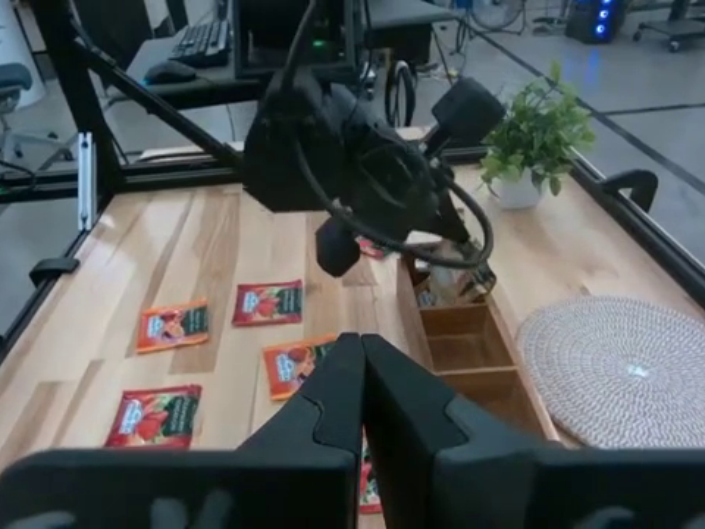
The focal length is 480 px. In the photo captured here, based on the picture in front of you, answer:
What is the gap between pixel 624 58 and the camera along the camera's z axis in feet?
13.683

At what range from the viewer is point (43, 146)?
3.155 metres

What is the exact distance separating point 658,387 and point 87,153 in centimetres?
76.6

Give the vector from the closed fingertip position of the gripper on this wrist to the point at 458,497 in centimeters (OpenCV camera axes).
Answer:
(1.0, 0.6, -5.7)

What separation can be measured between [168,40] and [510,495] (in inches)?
61.42

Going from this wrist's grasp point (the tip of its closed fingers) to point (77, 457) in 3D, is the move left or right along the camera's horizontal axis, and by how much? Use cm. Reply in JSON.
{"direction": "left", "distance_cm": 2.2}

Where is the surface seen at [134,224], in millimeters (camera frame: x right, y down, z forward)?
(-324, -60, 683)

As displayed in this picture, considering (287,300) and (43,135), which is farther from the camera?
(43,135)

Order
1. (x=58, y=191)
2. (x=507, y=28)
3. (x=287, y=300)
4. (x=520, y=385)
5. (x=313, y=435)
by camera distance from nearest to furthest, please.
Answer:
(x=313, y=435) → (x=520, y=385) → (x=287, y=300) → (x=58, y=191) → (x=507, y=28)

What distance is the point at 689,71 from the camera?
12.361 feet

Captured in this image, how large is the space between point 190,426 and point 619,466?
41.3cm

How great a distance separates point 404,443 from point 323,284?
0.482 metres

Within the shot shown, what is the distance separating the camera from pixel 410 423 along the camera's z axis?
0.068 meters

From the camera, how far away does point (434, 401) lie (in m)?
0.073

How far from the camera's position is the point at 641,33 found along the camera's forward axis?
4.724 m

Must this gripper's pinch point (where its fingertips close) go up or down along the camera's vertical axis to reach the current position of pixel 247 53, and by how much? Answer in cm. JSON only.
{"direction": "up", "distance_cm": 15.5}

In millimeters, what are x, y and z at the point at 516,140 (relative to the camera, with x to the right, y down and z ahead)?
(199, -152, 602)

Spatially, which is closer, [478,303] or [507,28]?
[478,303]

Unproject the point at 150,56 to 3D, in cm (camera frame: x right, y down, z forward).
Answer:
(-52.7, -54.2, 120.0)

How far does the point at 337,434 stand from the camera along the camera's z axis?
0.062m

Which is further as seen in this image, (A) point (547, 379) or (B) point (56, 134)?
(B) point (56, 134)

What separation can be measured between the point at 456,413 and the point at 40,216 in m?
2.988

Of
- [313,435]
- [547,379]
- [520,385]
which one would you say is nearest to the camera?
[313,435]

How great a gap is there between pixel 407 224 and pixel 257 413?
0.213 meters

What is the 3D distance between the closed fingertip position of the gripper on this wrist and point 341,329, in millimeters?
384

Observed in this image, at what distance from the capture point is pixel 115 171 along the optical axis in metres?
0.752

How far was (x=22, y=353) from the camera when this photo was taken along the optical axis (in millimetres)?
475
